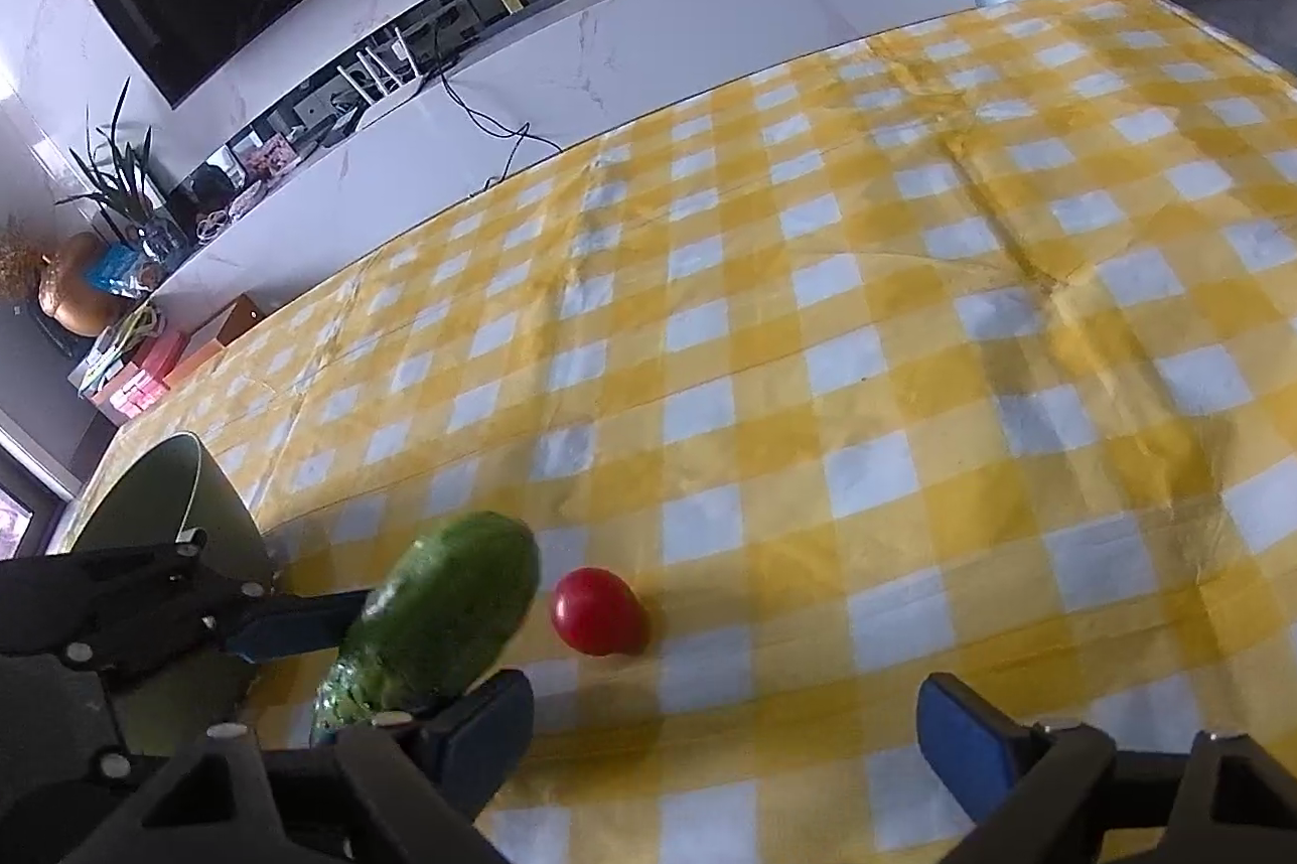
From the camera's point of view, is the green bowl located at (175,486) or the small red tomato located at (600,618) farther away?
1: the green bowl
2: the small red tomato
1
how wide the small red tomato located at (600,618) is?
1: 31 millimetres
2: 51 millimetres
1
